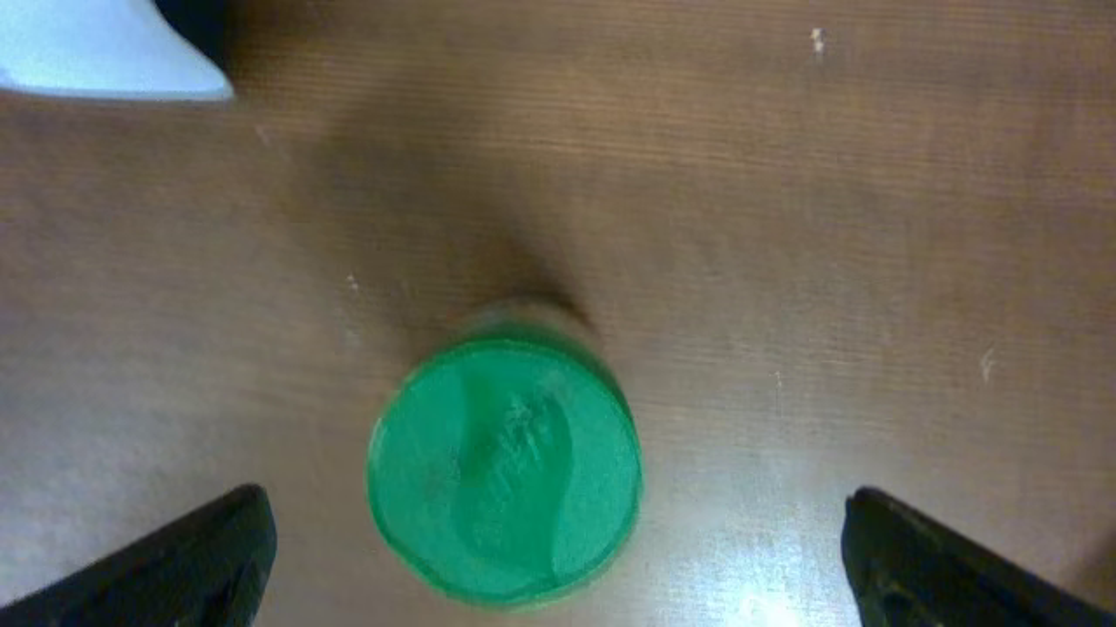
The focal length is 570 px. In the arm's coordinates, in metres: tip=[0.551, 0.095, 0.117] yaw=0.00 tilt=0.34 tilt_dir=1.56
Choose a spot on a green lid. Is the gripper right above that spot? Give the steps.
Green lid: at (506, 446)
Spot straight below the gripper: (552, 455)
Offset right in the picture ≈ -0.011 m
Offset up in the picture ≈ 0.002 m
Picture right, in the arm's axes = (cos(yaw), sin(yaw)) = (cos(0.00), sin(0.00)) = (1.000, 0.000)
Picture up, in the arm's axes = (-sin(yaw), cos(yaw)) = (0.000, 1.000)
Move = offset right * picture right + offset up * picture up = -0.011 * (1.000, 0.000) + 0.002 * (0.000, 1.000) = (-0.011, 0.002) m
Goal = tip + move = (0.551, 0.095) + (-0.011, 0.002) = (0.540, 0.097) m
Length of the move = sqrt((-0.011)^2 + 0.002^2) = 0.011 m
Lined up (within 0.02 m)? 0.011 < 0.02, so yes
